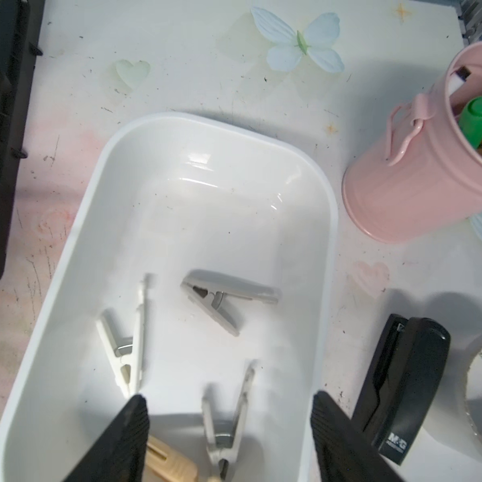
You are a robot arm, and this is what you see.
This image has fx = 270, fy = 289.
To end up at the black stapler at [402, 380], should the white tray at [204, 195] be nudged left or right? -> right
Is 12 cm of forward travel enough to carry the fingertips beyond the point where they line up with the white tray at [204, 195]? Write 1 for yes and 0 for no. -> 0
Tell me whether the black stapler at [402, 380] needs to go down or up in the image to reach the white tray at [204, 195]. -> up
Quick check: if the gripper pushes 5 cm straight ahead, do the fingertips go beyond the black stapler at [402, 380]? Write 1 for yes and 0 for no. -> 0
